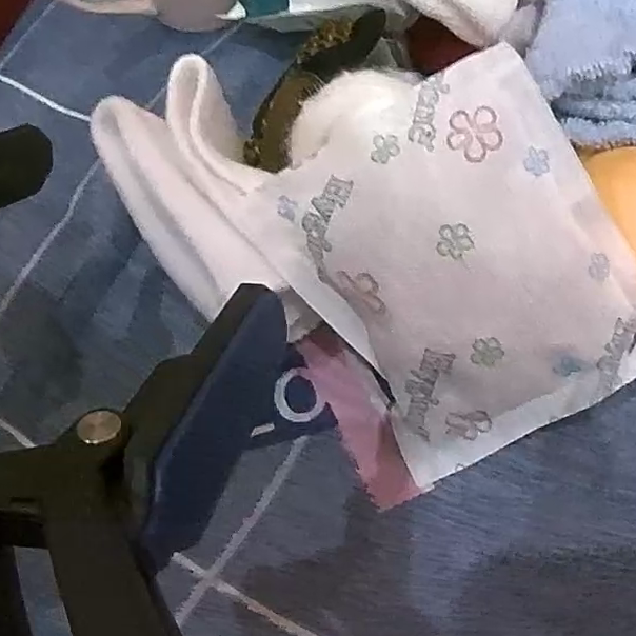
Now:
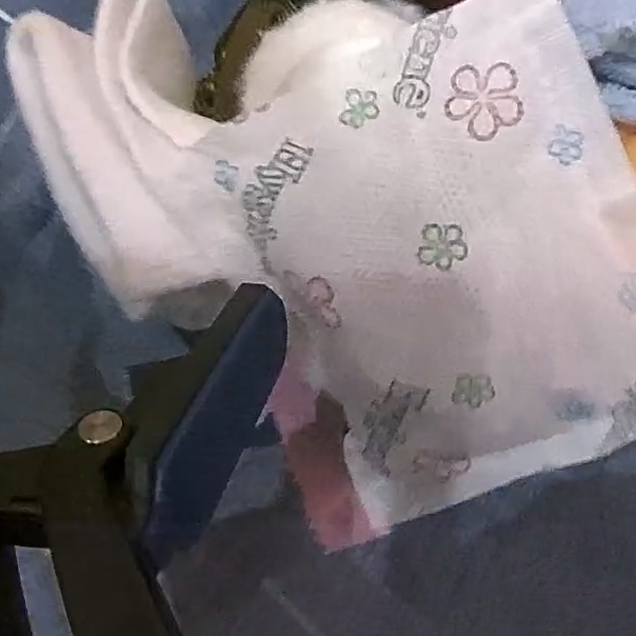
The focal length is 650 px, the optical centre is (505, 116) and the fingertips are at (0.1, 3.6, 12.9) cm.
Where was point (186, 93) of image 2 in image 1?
[238, 153]
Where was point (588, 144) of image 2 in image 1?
[553, 160]
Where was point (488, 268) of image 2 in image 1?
[490, 256]
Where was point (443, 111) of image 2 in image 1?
[446, 144]
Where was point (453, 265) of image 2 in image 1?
[463, 255]
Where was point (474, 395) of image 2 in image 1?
[488, 356]
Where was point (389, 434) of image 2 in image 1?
[425, 397]
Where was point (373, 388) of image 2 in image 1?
[411, 357]
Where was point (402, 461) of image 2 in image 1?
[437, 422]
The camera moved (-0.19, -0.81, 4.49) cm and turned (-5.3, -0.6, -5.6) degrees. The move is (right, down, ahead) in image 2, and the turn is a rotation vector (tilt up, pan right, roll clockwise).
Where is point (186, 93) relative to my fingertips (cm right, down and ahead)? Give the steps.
Same point in image 1: (238, 153)
Lens distortion: too large to triangulate
Estimated depth ~ 14.6 cm
Right of the camera ~ -7.8 cm
Down from the camera ~ -0.6 cm
From the fingertips = (right, down, depth) - fingertips = (-7.8, -0.6, 14.6) - (0.1, 3.6, 12.9) = (-7.9, -4.2, 1.7) cm
Between the fingers? no
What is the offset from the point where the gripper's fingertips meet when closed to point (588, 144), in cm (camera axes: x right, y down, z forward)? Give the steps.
Same point in image 1: (553, 160)
Lens distortion: small
Without the rotation = (553, 160) rotated by (5.3, 0.6, 5.6) degrees = (558, 105)
Shift in y = 105 - 144 = -39 px
Pixels from centre = 105 - 116 = -11 px
Depth = (focal length * move down - pixels from centre * move ahead) / shift = (650 * (-0.81) - (-11) * 4.49) / (-39) = (-526.5 - (-49.39)) / (-39) = -477.11 / (-39) = 12.2 cm
Right of the camera = (x - centre x) * depth / focal length = (588 - 505) * 12.2 / 650 = 1.6 cm
Down from the camera = (y - centre y) * depth / focal length = (144 - 116) * 12.2 / 650 = 0.5 cm
From the fingertips = (right, down, depth) - fingertips = (1.6, 0.5, 12.2) - (0.1, 3.6, 12.9) = (1.5, -3.1, -0.7) cm
Between the fingers? no
